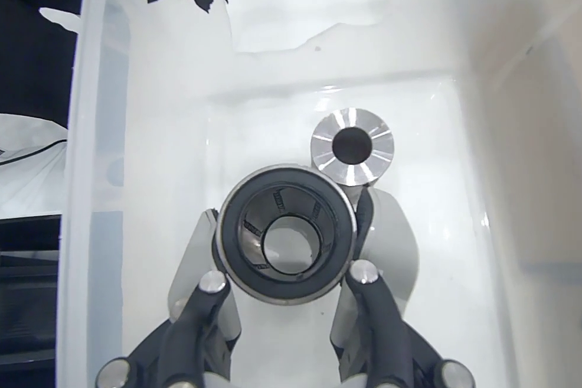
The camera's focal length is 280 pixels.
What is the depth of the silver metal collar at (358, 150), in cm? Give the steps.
Actual span ≈ 3.8 cm
Edges: (320, 122), (385, 171)
Apparent span = sqrt((385 - 320)^2 + (171 - 122)^2) = 81 px
Distance = focal length * actual span / apparent span = 280 * 3.8 / 81 = 13.1 cm
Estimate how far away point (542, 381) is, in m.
0.138
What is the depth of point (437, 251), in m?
0.165
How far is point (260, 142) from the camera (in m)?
0.186
